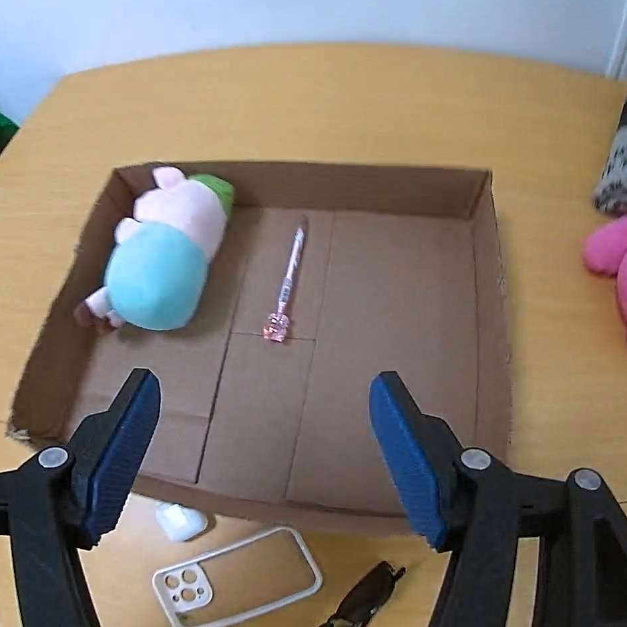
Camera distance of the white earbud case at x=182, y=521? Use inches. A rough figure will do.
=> around 12 inches
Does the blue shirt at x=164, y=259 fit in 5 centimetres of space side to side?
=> no
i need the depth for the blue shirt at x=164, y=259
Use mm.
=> around 382 millimetres
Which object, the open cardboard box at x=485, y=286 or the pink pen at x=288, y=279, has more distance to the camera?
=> the pink pen
